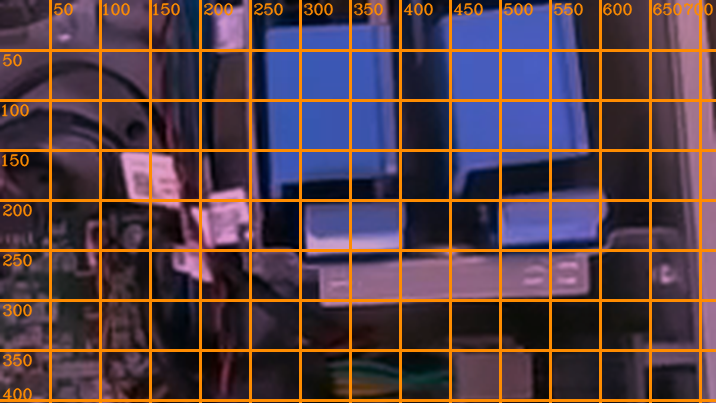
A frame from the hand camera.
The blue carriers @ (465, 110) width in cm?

2.3 cm.

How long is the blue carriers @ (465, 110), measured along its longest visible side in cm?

4.0 cm.

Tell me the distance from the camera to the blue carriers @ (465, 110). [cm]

21.0 cm.

